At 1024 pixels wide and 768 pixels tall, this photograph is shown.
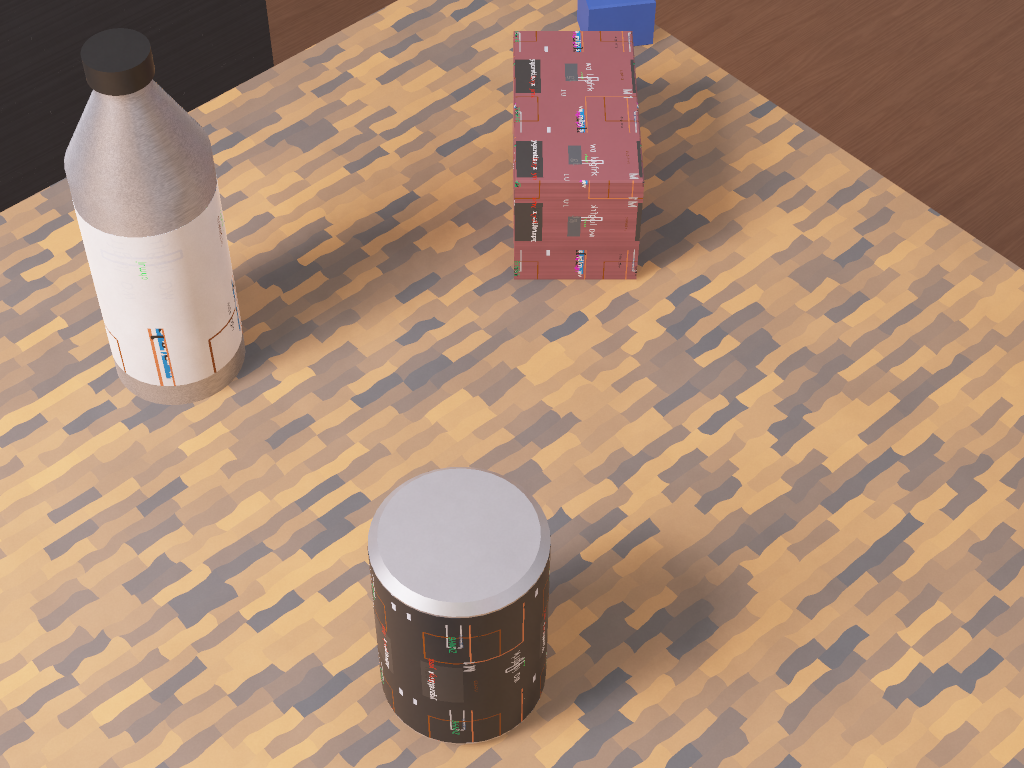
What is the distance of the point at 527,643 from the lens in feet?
2.370

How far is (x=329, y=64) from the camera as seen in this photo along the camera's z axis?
106.3 cm

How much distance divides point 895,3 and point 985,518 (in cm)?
138.8

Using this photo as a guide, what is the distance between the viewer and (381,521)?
2.323 feet

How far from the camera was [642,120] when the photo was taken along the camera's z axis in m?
1.032

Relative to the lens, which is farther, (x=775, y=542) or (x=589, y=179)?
(x=589, y=179)

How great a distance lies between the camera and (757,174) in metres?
1.002

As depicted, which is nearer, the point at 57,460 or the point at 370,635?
the point at 370,635

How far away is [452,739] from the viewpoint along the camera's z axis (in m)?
0.759

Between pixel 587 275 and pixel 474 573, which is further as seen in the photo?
pixel 587 275

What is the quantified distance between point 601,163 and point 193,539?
0.281 m

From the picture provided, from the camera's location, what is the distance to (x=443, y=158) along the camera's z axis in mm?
1010

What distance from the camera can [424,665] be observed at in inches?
28.22

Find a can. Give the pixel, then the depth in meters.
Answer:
(461,602), 0.683 meters

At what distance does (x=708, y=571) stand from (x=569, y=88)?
0.914 ft

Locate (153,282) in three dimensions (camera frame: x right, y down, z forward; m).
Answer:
(-0.168, -0.048, 0.821)

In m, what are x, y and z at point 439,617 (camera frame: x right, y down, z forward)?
(-0.028, 0.091, 0.685)

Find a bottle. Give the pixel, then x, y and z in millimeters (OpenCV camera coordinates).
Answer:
(153, 228), at (-163, -71, 795)

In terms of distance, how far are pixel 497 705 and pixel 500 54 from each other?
471 millimetres
